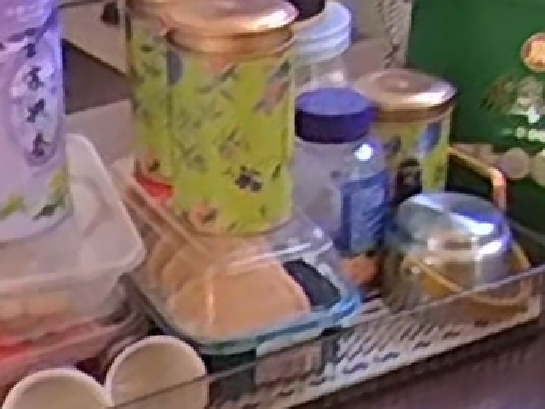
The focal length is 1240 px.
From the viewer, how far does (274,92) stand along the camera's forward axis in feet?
2.075

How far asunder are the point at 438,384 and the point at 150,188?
0.207m

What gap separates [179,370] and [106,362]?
0.048 m

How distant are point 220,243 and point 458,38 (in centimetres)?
29.4

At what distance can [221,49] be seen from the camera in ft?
2.048

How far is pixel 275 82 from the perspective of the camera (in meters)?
0.632

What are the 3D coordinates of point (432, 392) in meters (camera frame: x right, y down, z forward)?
(0.095, 0.112, 0.738)

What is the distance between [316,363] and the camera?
67.1cm

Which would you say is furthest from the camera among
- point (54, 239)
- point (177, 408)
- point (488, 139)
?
point (488, 139)

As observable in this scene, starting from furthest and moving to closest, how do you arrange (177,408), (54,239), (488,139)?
(488,139)
(54,239)
(177,408)

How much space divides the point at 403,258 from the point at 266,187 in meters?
0.117

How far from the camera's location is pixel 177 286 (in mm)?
679

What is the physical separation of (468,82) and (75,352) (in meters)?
0.373

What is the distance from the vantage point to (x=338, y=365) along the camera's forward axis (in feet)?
2.284

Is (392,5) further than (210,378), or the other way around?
(392,5)

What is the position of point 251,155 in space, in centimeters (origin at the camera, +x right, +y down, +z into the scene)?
(-1.1, -2.5, 64.8)

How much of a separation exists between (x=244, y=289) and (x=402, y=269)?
0.104 metres

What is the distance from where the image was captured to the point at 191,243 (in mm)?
670

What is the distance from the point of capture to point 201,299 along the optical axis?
0.674 m

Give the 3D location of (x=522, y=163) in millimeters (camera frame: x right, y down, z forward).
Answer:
(171, -28, 862)

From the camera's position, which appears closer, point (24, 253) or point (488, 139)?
point (24, 253)

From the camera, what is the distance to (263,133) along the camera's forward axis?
0.644m
